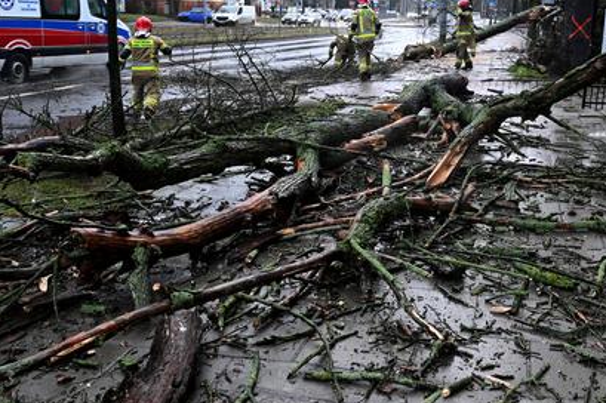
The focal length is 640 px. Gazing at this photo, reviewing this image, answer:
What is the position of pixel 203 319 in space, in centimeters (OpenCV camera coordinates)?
(-60, 72, 406)

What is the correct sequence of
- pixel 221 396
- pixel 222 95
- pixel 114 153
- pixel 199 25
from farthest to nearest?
1. pixel 199 25
2. pixel 222 95
3. pixel 114 153
4. pixel 221 396

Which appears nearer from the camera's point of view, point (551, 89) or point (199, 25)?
point (551, 89)

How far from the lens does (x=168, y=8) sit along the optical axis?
59242 mm

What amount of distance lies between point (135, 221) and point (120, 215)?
3.51 ft

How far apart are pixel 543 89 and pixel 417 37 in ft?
117

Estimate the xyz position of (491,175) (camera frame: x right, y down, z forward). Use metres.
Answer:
(2.01, -0.28, 6.75)

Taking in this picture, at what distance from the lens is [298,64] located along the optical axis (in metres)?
20.5

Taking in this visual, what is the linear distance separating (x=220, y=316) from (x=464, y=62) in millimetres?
16561

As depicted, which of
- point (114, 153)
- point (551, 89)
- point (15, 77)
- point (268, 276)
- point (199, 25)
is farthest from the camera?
point (199, 25)

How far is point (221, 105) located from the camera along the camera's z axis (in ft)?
27.5

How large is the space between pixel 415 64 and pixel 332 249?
17937 millimetres

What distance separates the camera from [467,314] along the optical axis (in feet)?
13.3

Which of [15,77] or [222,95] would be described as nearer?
[222,95]

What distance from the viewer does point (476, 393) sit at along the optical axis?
10.6 feet

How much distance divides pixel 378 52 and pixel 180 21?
31120 millimetres

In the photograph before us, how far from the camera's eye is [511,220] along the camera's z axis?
17.2ft

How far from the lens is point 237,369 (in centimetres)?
353

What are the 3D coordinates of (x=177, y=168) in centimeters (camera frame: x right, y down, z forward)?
(-105, -28, 549)

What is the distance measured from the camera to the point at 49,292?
4.31m

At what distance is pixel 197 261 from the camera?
4902 millimetres

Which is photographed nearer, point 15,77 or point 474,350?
point 474,350

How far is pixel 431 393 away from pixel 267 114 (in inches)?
236
